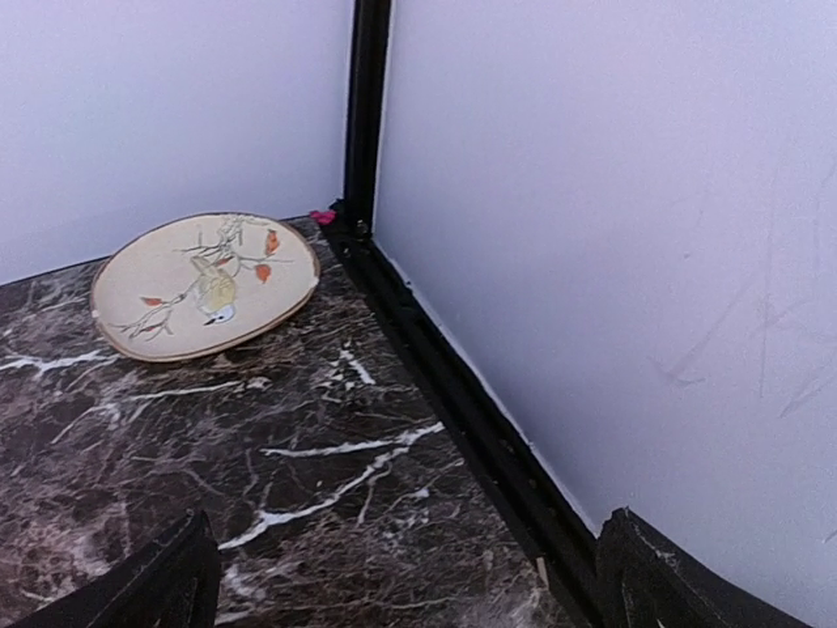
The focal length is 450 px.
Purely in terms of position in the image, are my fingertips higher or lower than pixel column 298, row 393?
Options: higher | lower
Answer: lower
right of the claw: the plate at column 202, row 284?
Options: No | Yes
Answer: No
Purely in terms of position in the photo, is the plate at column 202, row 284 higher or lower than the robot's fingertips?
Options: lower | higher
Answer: higher
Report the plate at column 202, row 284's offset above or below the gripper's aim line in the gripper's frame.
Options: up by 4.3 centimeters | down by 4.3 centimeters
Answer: down by 4.3 centimeters
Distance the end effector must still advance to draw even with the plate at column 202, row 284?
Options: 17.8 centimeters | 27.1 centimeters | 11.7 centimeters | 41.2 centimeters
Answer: 27.1 centimeters
